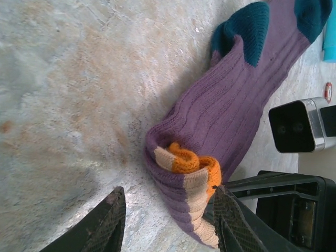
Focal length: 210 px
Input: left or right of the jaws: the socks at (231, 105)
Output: Right
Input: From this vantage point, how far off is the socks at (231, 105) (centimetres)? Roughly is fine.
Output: ~16 centimetres
